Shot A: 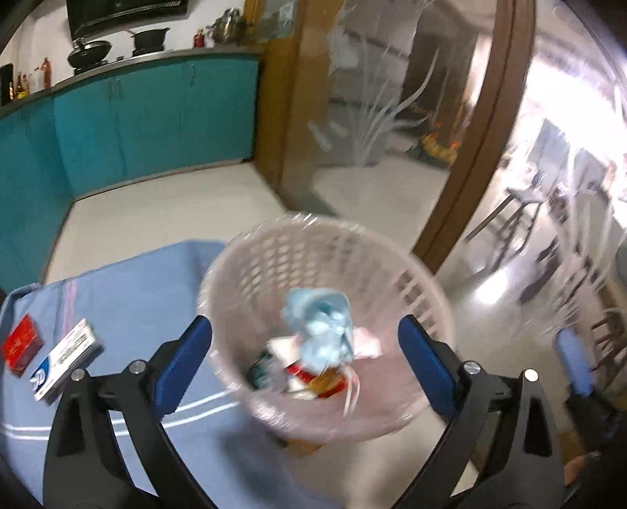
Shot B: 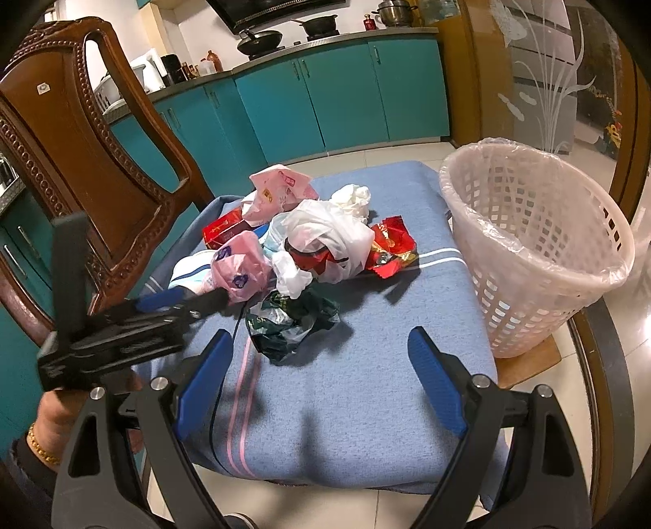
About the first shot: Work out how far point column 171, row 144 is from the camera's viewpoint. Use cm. 114.9
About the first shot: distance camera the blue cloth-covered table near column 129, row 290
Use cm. 25.2
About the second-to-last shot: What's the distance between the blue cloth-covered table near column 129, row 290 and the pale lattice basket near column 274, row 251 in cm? 20.8
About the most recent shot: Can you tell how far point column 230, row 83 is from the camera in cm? 114.3
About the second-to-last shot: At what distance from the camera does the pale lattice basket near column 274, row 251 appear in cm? 32.6
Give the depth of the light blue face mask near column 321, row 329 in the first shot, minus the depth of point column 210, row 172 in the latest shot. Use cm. -85.6
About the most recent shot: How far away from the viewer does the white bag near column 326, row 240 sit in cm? 18.5
